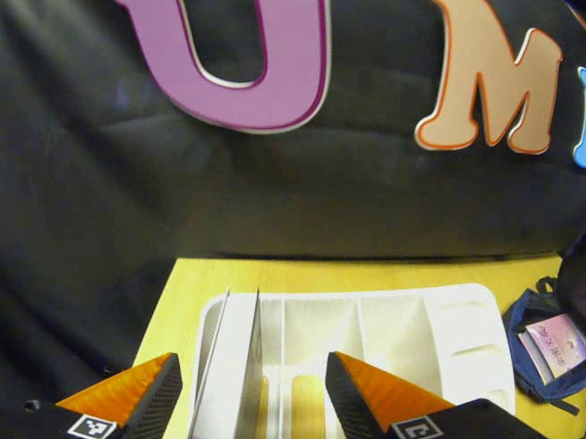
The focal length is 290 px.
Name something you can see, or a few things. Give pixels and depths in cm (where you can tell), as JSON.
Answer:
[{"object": "white bookshelf", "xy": [445, 333], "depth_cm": 28.4}, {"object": "schoolbag", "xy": [566, 333]}]

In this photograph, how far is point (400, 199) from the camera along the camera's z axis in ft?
1.555

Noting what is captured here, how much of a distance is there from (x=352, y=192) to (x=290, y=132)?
0.510 ft

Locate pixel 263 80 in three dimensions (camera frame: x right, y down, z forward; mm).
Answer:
(-29, -187, 300)

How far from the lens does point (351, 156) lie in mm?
415

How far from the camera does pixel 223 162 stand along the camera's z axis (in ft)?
1.424

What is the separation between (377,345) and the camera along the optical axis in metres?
0.372

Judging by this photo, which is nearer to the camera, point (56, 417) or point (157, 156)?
point (56, 417)

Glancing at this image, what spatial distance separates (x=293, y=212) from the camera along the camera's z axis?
507 millimetres

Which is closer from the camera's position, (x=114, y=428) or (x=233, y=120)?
(x=114, y=428)

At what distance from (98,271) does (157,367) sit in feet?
1.633

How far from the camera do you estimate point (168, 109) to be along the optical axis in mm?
371

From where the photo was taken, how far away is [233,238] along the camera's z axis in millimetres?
547

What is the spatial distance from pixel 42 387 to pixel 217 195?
1.937 feet

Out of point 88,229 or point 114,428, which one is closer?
point 114,428

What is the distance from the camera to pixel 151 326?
435 mm

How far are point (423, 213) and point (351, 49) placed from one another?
0.341m

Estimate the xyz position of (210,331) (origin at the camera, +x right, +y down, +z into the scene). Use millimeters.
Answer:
(-84, 133, 270)
